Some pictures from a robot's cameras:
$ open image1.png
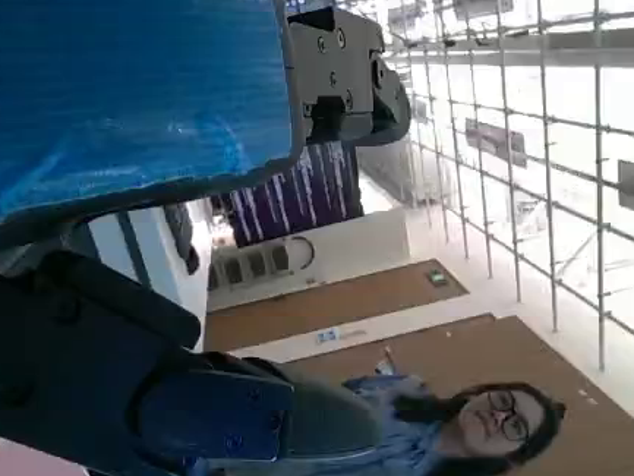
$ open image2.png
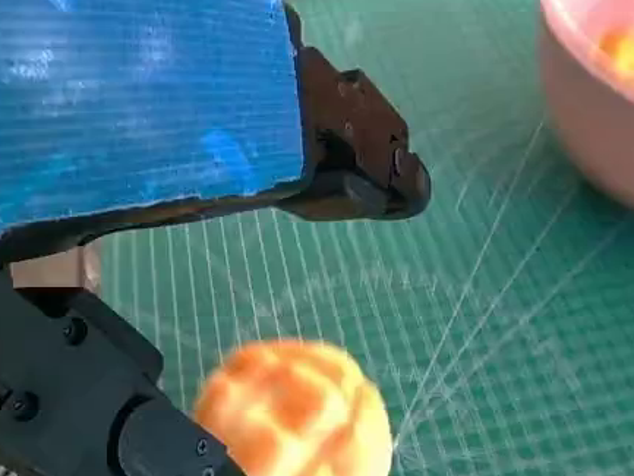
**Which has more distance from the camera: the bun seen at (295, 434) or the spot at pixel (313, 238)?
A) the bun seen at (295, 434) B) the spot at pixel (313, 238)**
B

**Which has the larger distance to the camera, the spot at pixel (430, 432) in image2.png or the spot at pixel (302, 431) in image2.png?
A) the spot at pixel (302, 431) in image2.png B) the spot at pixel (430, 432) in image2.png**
B

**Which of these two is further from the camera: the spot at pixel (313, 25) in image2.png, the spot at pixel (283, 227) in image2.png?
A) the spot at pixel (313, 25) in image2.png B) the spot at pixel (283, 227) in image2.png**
A

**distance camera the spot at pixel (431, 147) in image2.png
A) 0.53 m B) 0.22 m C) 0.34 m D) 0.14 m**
C

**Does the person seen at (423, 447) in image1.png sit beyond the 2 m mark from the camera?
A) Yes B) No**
B

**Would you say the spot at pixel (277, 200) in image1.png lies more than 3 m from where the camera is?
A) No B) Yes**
A

